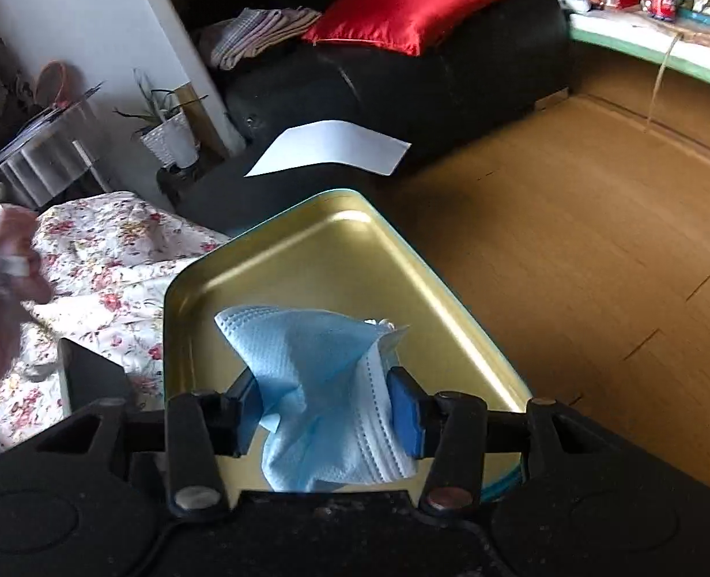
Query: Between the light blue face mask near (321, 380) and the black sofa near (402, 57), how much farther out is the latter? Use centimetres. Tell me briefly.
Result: 72.2 centimeters farther.
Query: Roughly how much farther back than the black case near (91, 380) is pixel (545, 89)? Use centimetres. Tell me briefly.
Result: Estimated 80.8 centimeters.
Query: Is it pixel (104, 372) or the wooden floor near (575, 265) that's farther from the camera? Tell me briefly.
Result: The more distant is the wooden floor near (575, 265).
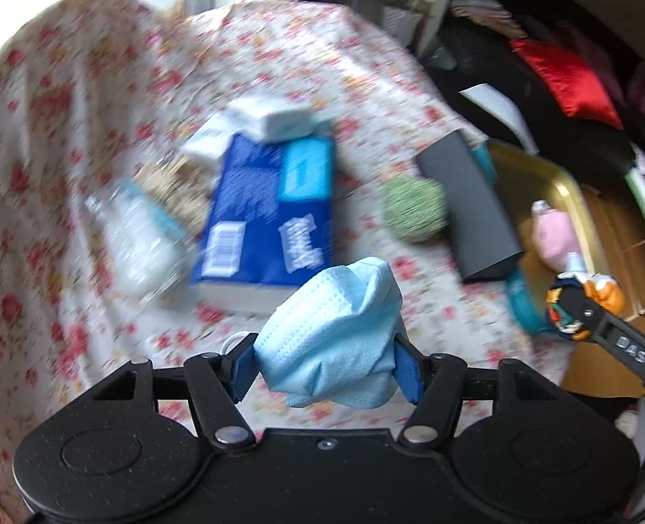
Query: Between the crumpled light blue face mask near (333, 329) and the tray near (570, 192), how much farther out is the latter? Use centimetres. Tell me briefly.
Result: 28.9 centimeters farther.
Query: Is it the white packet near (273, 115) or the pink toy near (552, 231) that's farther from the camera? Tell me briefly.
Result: The more distant is the pink toy.
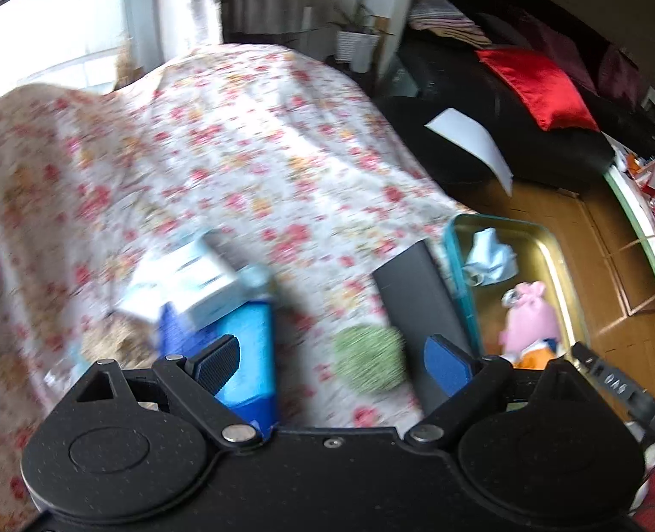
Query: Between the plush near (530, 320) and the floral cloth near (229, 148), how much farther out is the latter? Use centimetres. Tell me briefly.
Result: 10.4 centimeters farther.
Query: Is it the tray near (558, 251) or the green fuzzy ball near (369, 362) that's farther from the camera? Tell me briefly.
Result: The more distant is the tray.
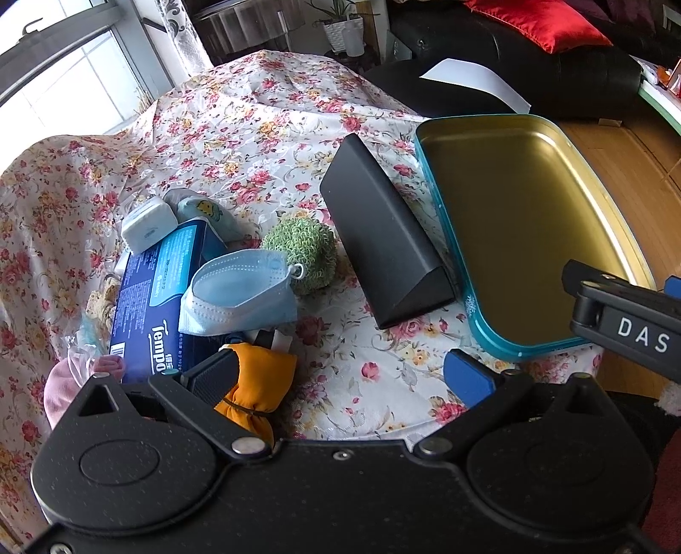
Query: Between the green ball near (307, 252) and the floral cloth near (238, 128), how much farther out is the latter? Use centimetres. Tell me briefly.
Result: 21.1 centimeters farther.
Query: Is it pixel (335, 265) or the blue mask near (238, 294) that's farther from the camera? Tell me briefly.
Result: The more distant is pixel (335, 265).
